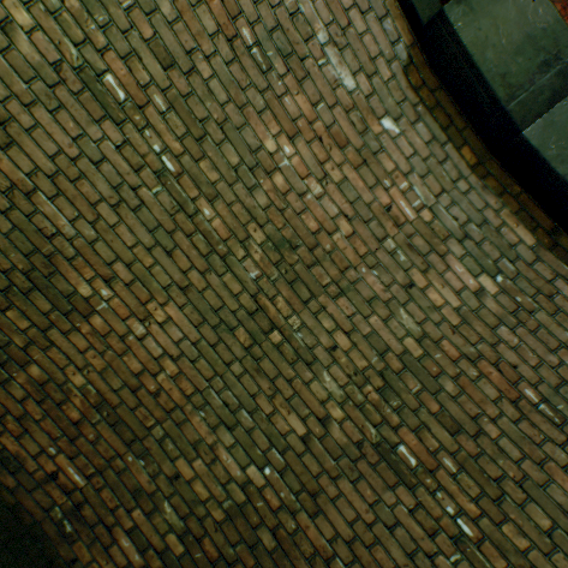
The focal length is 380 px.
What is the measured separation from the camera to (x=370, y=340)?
281 centimetres

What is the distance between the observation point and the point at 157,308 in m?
2.73

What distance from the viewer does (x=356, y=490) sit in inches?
99.0

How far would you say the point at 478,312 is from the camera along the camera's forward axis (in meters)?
2.85

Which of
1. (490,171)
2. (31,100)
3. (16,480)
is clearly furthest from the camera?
(490,171)

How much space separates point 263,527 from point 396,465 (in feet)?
3.32

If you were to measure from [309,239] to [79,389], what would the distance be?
1977 mm

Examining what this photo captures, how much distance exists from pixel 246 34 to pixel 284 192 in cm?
103

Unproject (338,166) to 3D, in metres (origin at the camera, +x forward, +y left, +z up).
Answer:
(2.96, -0.39, 0.85)

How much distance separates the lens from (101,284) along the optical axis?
8.67ft

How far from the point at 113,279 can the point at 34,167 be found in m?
0.82

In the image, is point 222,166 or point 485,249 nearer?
point 222,166

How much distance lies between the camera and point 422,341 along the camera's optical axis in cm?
281

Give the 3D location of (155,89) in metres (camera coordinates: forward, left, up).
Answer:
(2.59, 0.84, 1.24)

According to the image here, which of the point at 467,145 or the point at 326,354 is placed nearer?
the point at 326,354

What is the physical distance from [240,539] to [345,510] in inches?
29.5

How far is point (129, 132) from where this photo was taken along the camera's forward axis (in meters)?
2.60

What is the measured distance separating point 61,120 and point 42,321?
4.26 feet

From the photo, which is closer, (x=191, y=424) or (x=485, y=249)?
(x=191, y=424)

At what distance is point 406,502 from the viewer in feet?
8.06

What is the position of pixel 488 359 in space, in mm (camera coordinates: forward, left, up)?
(2726, -1438, -546)

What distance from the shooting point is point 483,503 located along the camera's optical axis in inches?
93.6

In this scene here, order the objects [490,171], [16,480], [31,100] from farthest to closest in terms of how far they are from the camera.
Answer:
[490,171] > [16,480] > [31,100]
